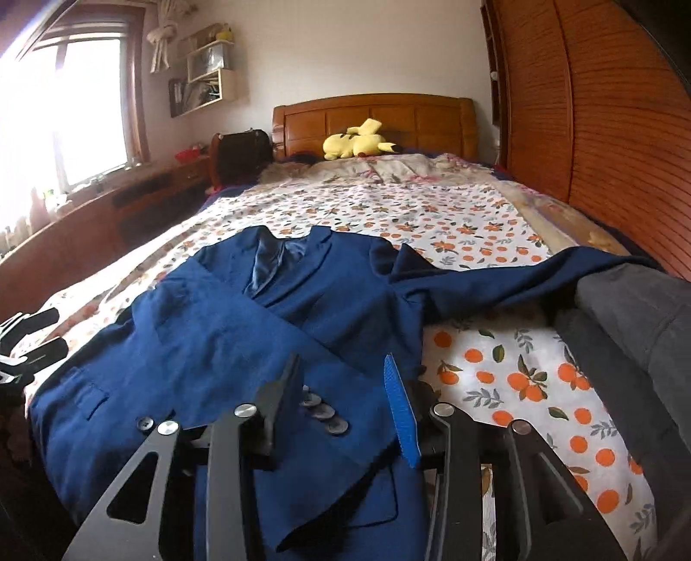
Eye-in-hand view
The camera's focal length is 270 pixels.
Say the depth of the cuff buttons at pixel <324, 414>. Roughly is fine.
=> The cuff buttons at pixel <324, 414> appears at a camera distance of 0.18 m.
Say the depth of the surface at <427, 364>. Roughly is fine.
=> The surface at <427, 364> appears at a camera distance of 0.25 m.
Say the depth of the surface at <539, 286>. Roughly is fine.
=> The surface at <539, 286> appears at a camera distance of 0.24 m.
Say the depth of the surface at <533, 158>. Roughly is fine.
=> The surface at <533, 158> appears at a camera distance of 0.92 m.
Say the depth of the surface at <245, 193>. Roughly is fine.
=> The surface at <245, 193> appears at a camera distance of 1.18 m.
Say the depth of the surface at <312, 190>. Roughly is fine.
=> The surface at <312, 190> appears at a camera distance of 1.02 m.
